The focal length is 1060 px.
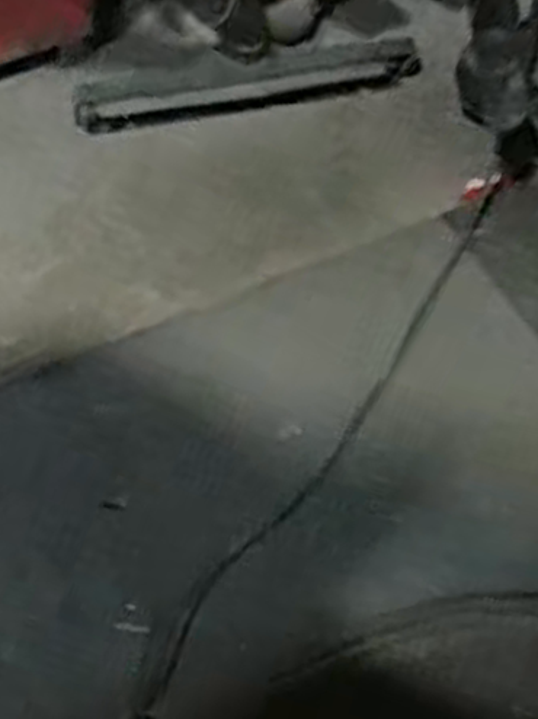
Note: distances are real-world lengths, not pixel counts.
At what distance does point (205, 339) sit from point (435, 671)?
32.0 centimetres

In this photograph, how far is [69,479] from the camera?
0.740m

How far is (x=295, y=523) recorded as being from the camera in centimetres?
72.6

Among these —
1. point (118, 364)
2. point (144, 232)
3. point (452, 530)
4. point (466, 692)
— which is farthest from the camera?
point (144, 232)

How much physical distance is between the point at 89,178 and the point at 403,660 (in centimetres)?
50.6

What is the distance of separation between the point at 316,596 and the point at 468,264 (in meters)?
0.332

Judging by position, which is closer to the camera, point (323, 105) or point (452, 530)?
point (452, 530)

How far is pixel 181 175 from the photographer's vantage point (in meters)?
0.962

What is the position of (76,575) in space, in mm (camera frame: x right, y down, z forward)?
(-130, 145, 698)

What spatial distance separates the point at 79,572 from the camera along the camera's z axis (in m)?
0.700

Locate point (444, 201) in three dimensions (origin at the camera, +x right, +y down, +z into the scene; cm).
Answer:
(14.2, -12.6, 93.3)

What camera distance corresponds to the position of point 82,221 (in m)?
0.923

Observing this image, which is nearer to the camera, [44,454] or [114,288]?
[44,454]

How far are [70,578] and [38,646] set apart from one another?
0.052m

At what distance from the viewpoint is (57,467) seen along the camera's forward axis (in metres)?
0.745

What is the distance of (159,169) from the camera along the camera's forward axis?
3.158 feet

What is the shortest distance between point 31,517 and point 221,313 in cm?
24.2

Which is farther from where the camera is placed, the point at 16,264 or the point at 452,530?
the point at 16,264

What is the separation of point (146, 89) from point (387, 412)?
370 millimetres

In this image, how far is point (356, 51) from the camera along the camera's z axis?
3.275 feet

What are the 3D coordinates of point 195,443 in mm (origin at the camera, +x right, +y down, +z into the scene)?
(-53, 61, 774)

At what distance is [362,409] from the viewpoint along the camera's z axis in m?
0.805

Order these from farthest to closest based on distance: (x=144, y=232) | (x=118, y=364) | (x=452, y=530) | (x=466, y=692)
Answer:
1. (x=144, y=232)
2. (x=118, y=364)
3. (x=452, y=530)
4. (x=466, y=692)
